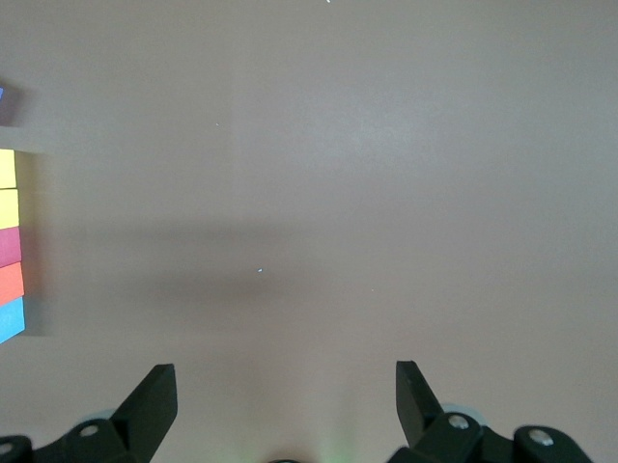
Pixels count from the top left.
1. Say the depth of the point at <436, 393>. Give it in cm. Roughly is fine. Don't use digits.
Sixty-eight centimetres.
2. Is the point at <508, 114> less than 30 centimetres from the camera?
No.
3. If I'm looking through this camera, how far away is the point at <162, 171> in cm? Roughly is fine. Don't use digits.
Sixty centimetres.
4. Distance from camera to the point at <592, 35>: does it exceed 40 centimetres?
Yes.
